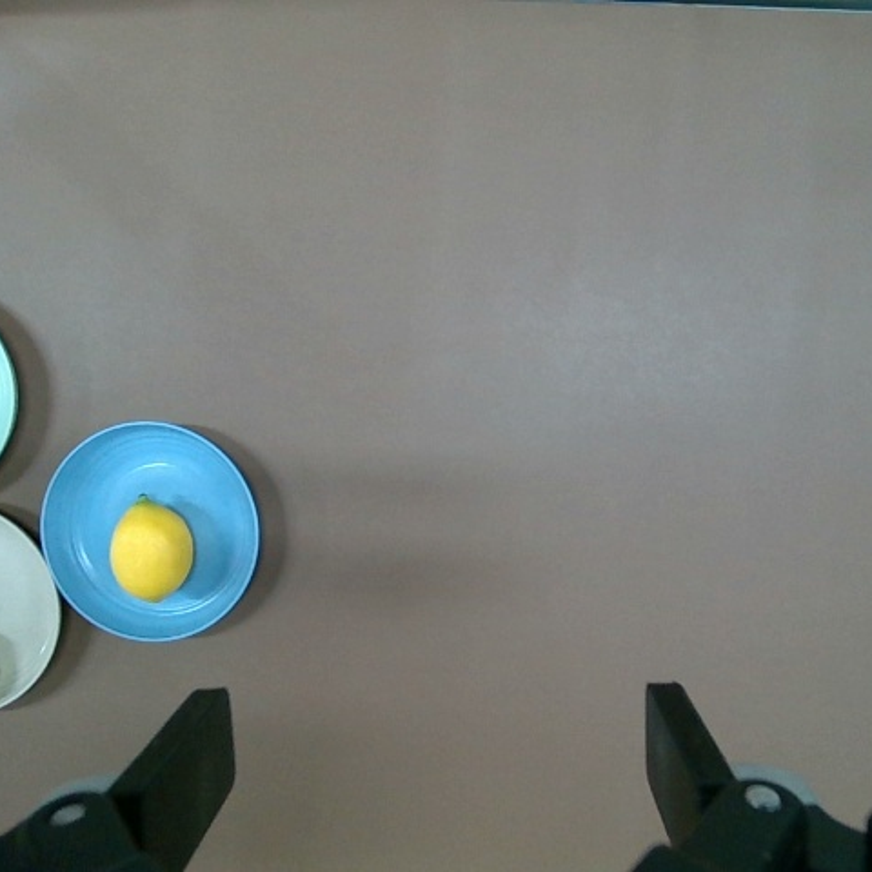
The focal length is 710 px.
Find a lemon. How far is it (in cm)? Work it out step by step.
Position in the image: (149, 553)
Endpoints: (131, 592), (172, 509)
Size in the image = √((172 − 131)² + (592 − 509)²) = 93 px
Real size ≈ 7.6 cm
Depth = focal length × real size / size in the image = 710 × 7.6 / 93 = 58.0 cm
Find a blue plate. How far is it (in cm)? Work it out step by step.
Position in the image: (166, 462)
Endpoints: (40, 531), (258, 531)
Size in the image = 258 − 40 = 218 px
Real size ≈ 19.7 cm
Depth = focal length × real size / size in the image = 710 × 19.7 / 218 = 64.2 cm
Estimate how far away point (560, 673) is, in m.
0.64
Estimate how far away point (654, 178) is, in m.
0.61
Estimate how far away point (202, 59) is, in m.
0.62
